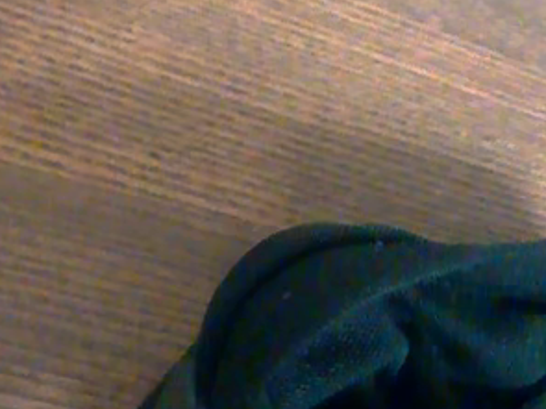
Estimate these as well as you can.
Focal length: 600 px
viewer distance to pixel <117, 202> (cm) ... 13
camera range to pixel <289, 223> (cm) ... 14
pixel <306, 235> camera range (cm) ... 14
